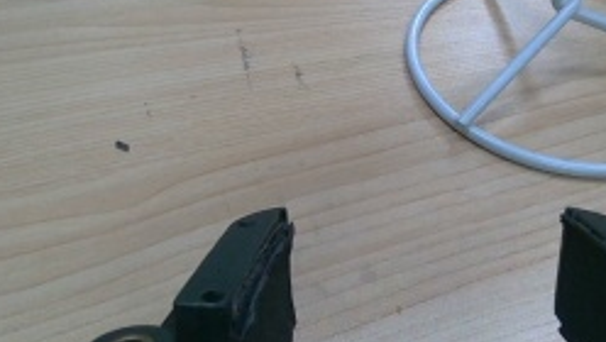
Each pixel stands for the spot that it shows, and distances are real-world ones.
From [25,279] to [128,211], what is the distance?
0.125ft

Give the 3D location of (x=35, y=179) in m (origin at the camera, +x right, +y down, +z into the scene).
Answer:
(-0.097, 0.004, 0.208)

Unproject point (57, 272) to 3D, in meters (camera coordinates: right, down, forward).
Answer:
(-0.079, 0.034, 0.182)

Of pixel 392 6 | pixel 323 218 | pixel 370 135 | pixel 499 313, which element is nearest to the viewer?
pixel 499 313

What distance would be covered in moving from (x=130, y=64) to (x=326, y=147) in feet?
0.324

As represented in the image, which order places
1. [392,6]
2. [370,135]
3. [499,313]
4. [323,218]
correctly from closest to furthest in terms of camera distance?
[499,313], [323,218], [370,135], [392,6]

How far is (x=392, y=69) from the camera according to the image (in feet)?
0.767

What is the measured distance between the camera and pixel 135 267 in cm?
18.1

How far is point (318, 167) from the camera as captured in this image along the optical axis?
202 millimetres

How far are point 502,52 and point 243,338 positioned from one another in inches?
8.18

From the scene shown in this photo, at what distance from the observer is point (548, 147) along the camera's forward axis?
0.654 feet

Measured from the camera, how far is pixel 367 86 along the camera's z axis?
0.228 metres

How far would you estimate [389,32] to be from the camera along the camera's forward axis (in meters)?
0.250

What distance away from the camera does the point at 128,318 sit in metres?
0.169

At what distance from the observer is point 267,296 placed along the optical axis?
0.083 meters

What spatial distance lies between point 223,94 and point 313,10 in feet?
0.223

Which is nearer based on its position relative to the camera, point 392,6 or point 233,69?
point 233,69

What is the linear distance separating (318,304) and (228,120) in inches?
3.52

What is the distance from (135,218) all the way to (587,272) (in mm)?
152

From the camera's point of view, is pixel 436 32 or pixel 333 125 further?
pixel 436 32

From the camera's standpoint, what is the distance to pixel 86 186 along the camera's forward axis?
20.4 centimetres

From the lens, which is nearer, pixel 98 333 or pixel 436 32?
pixel 98 333

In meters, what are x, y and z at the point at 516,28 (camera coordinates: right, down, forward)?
(0.102, -0.068, 0.248)
